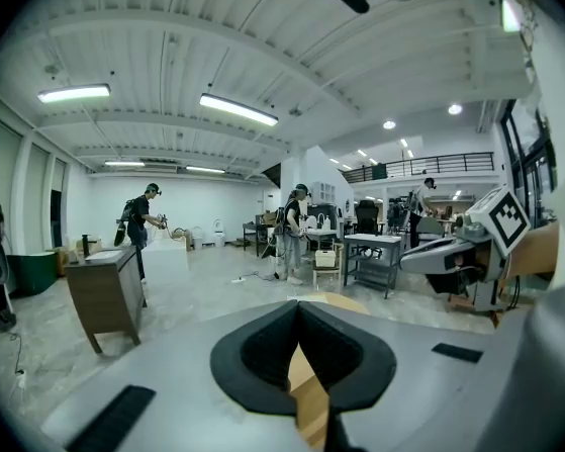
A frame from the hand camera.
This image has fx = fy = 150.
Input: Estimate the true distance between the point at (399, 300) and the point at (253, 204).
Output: ~5.94 m
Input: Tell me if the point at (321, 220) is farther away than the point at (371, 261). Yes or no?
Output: Yes.
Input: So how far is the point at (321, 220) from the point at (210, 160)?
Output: It comes to 3.63 m.
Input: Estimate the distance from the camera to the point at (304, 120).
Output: Roughly 2.57 m from the viewpoint.
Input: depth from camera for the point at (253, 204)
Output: The depth is 6.43 m.
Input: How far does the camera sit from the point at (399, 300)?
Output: 1.49 m, roughly.
